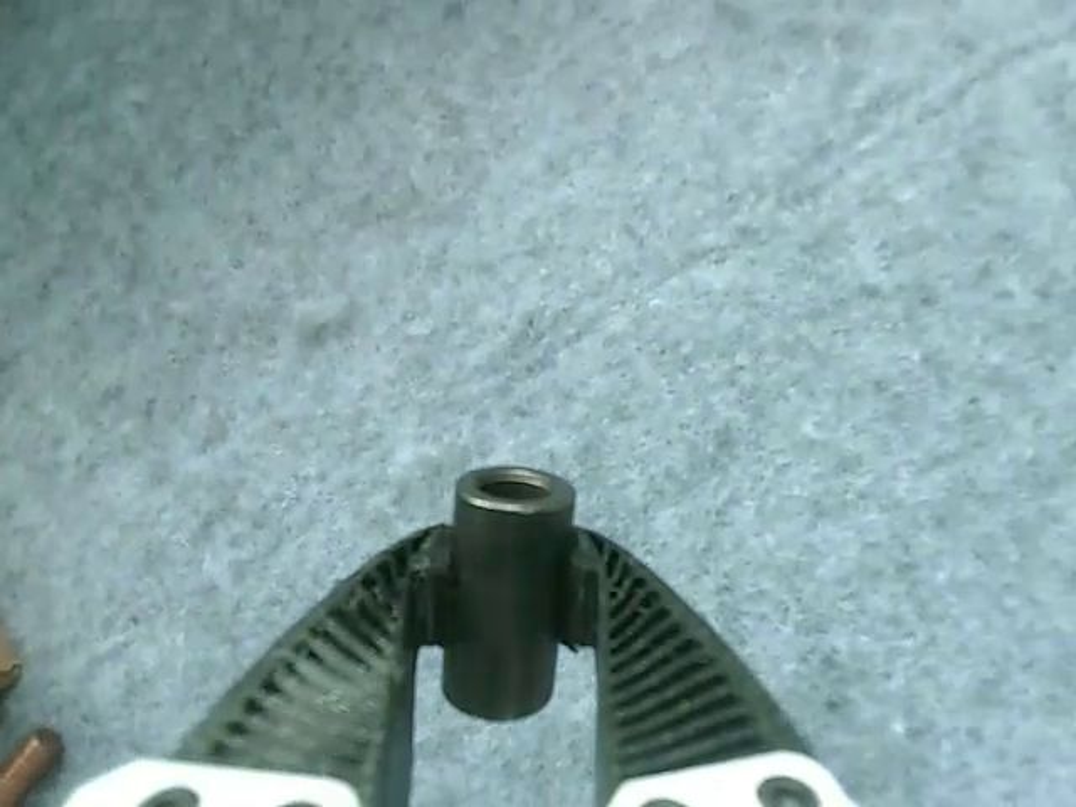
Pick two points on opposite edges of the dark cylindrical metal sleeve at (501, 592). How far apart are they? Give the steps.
Actual size ≈ 1.5 cm
Endpoints: (456, 590), (558, 596)
Size in the image = √((558 − 456)² + (596 − 590)²) = 102 px
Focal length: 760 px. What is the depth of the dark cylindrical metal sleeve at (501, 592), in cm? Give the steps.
Depth = focal length × actual size ÷ size in the image = 760 × 1.5 ÷ 102 = 11.2 cm
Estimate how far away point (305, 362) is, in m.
0.19
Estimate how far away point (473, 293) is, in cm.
18.5
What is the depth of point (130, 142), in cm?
22.2
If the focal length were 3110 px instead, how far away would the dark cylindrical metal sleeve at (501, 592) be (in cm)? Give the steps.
Depth = focal length × actual size ÷ size in the image = 3110 × 1.5 ÷ 102 = 45.7 cm
